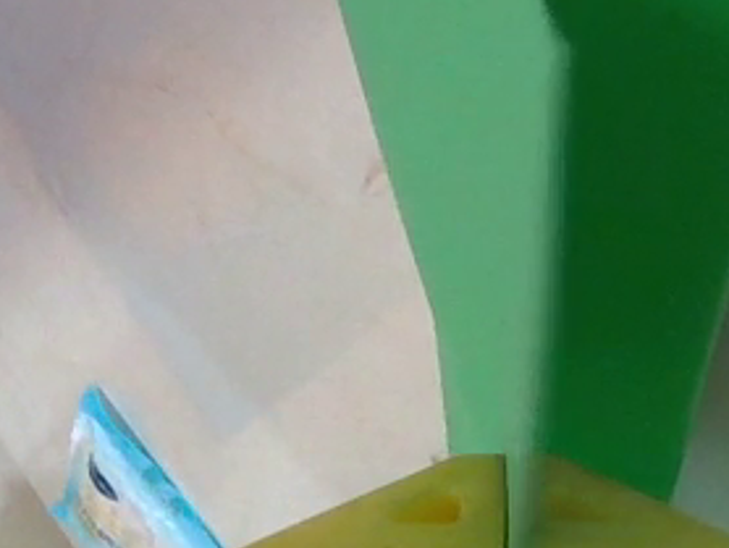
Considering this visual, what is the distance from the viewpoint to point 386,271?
0.175 metres

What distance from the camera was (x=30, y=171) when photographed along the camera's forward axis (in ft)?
1.033

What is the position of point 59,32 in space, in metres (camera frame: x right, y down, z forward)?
(-0.068, -0.054, 0.234)

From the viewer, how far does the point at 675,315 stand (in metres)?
0.105

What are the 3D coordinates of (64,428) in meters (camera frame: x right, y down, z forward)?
(-0.138, 0.070, 0.514)

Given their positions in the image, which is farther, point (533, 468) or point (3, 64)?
point (3, 64)

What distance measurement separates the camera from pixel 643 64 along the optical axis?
3.55 inches

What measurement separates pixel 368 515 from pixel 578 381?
0.121 feet

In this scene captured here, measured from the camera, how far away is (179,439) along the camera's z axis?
1.160ft

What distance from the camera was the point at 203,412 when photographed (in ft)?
1.028

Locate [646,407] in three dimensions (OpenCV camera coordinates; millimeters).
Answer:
(31, 15, 113)

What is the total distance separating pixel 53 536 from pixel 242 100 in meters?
0.662

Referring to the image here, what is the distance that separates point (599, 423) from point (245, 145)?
0.327 feet

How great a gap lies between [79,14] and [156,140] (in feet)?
0.100

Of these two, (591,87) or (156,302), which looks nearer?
(591,87)

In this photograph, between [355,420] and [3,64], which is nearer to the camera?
[355,420]

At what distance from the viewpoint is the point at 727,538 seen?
76 millimetres

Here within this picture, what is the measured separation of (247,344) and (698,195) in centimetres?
16.6

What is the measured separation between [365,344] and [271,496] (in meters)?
0.123

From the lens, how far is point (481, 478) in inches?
3.44

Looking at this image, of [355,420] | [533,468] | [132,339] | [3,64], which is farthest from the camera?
[132,339]

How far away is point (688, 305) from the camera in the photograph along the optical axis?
0.341 ft

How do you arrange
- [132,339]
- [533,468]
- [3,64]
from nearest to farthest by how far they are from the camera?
[533,468]
[3,64]
[132,339]
